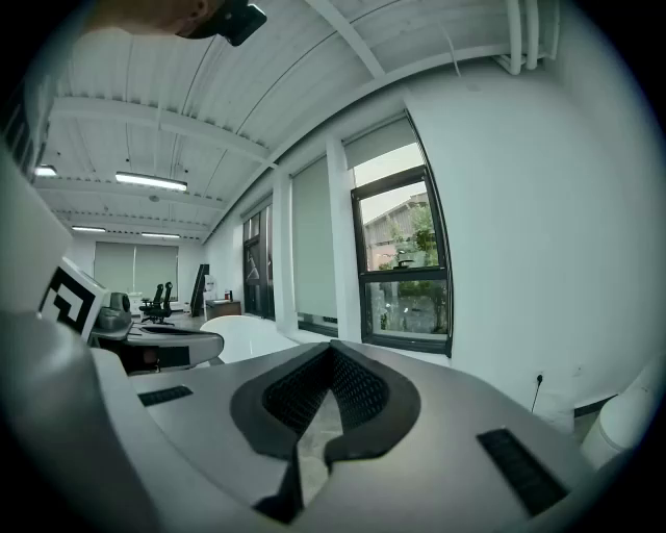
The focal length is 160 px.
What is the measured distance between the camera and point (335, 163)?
136.7 centimetres

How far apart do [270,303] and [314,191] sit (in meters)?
1.941

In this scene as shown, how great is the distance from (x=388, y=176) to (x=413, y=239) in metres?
0.634

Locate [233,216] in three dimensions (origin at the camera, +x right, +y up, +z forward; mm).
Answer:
(-2200, 1087, 3106)

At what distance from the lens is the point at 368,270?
1502 millimetres

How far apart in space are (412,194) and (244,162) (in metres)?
2.418

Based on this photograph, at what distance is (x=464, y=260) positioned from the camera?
77.6 cm

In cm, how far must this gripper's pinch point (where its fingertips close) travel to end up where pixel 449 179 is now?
119.1

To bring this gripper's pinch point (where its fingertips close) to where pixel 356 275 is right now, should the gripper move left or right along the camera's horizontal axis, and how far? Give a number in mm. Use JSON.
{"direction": "right", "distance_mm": 230}

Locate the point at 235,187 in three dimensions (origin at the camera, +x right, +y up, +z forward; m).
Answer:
(-1.888, 1.504, 2.628)

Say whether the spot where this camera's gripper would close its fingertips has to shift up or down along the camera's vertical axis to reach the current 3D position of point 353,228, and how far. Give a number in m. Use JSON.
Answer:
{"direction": "up", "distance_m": 0.401}

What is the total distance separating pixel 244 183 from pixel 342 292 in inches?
99.76

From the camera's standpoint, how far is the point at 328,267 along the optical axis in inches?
63.66

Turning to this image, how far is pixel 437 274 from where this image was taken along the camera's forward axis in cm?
107.3

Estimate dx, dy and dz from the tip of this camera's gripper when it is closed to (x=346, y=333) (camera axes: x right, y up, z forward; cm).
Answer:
(12.1, -51.8, 113.2)

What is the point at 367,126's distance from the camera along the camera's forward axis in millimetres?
1309

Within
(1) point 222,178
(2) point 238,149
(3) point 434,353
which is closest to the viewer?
(3) point 434,353

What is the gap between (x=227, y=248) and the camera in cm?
324.1

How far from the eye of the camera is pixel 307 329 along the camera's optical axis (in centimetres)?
198.6

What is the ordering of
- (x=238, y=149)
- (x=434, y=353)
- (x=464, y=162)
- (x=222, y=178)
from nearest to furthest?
(x=464, y=162)
(x=434, y=353)
(x=238, y=149)
(x=222, y=178)

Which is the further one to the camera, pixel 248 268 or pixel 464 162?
pixel 248 268

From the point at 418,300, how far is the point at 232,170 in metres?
3.169

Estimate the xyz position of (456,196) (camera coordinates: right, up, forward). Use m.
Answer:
(0.772, 0.426, 0.787)

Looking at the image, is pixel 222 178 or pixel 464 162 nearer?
pixel 464 162

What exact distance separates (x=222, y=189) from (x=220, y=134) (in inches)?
60.95

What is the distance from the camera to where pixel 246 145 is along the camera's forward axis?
62.81 inches

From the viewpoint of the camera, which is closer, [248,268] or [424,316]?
[424,316]
